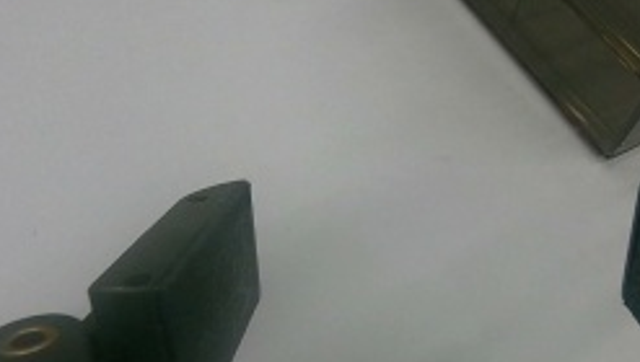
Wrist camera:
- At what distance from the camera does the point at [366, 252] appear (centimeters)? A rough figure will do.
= 17
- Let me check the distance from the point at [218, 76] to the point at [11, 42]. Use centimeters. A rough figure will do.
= 7
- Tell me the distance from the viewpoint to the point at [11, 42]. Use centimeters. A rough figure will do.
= 21
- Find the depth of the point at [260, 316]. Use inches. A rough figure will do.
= 6
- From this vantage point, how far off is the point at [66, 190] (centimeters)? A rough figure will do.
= 18
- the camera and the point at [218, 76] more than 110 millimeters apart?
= Yes
